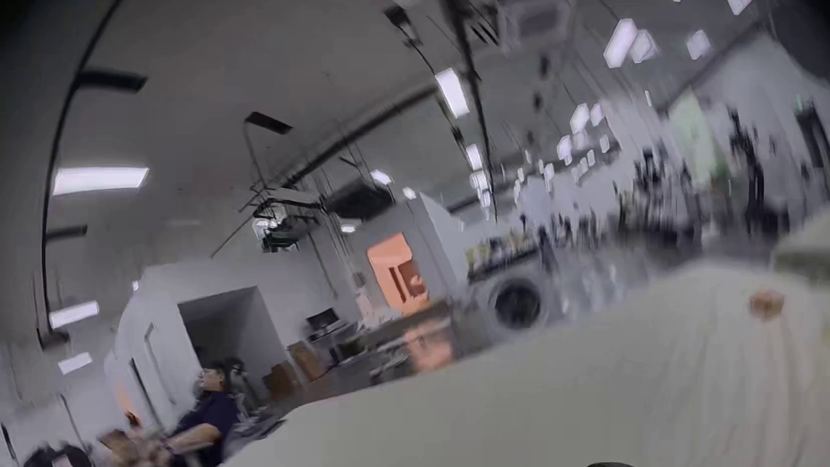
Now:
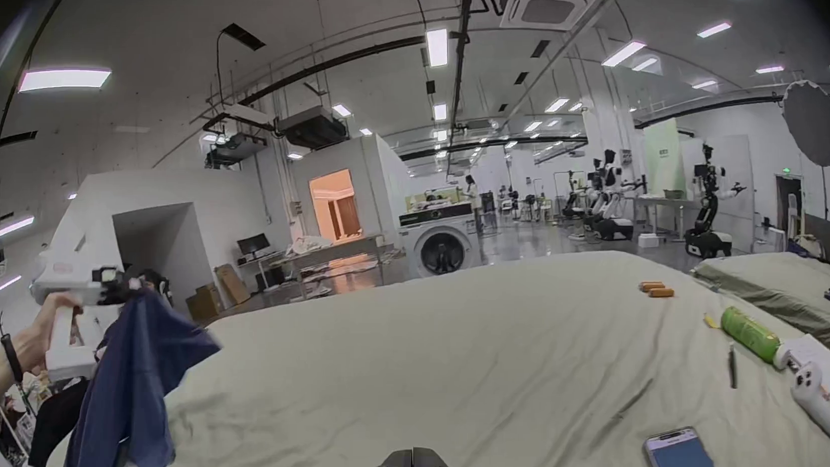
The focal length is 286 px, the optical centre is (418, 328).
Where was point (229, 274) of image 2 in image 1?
[303, 351]
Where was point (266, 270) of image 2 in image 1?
[339, 344]
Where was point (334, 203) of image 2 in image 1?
[394, 268]
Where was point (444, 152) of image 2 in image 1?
[488, 196]
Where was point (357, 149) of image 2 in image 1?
[406, 213]
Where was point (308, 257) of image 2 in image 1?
[380, 331]
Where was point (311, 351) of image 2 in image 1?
[410, 457]
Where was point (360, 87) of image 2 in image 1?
[392, 150]
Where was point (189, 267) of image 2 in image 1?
[262, 348]
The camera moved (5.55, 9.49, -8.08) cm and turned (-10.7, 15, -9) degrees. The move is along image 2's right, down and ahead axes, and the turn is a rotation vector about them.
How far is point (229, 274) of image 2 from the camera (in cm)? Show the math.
Same point in image 1: (303, 351)
Lens distortion: too large to triangulate
Estimated depth ~ 499.3 cm
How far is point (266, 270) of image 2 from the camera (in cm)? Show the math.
Same point in image 1: (339, 344)
Lens distortion: too large to triangulate
Estimated depth ~ 577.8 cm
